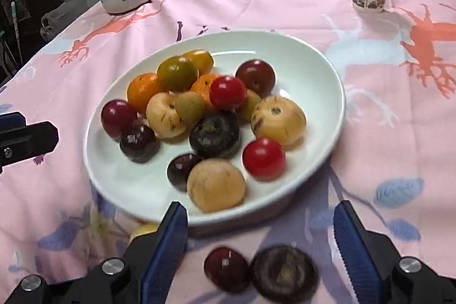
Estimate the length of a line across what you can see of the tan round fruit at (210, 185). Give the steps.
True size ≈ 4.1 cm
Opposite edges: (187, 192), (243, 177)
Size in the image = √((243 - 187)² + (192 - 177)²) = 58 px
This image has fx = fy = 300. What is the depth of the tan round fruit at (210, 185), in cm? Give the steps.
Depth = focal length × true size / size in the image = 300 × 4.1 / 58 = 21.2 cm
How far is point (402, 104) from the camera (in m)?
0.28
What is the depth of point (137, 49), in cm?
43.2
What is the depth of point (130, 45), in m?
0.44
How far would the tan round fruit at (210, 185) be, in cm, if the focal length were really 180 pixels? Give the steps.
Depth = focal length × true size / size in the image = 180 × 4.1 / 58 = 12.7 cm
